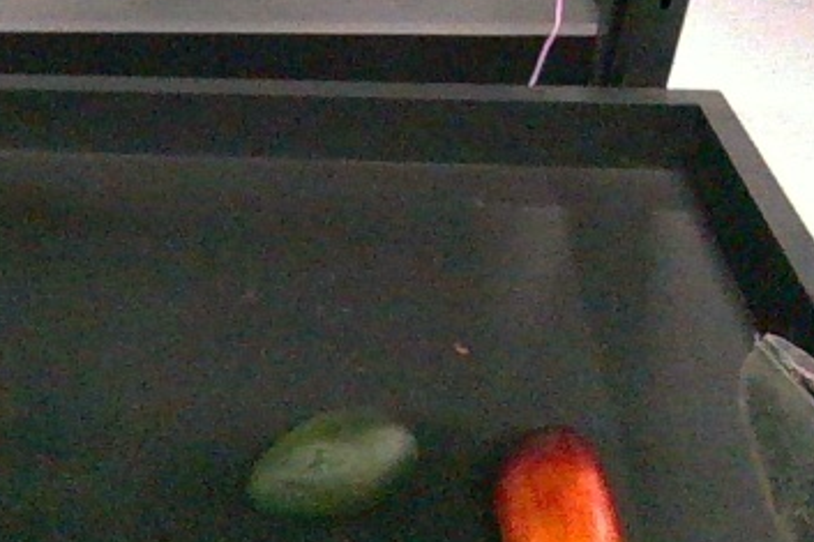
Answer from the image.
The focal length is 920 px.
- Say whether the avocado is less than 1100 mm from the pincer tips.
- yep
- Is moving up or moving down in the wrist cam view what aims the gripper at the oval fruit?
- down
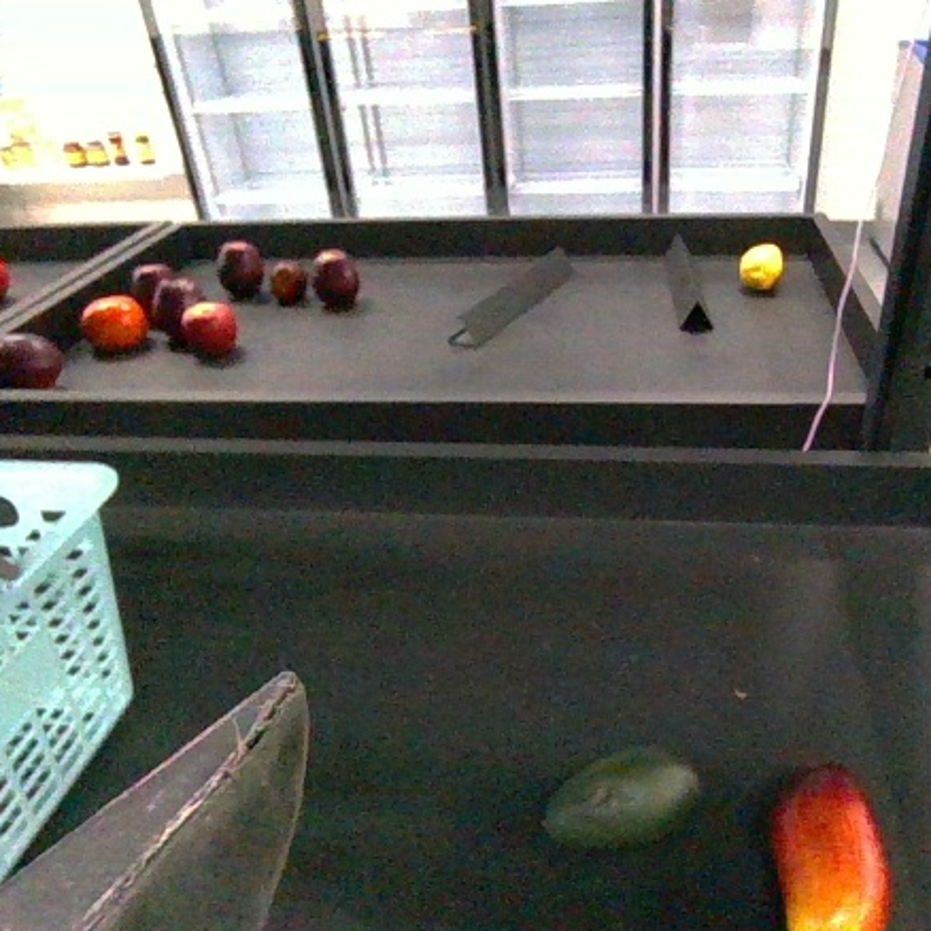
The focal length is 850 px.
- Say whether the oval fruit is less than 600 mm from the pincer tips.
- yep
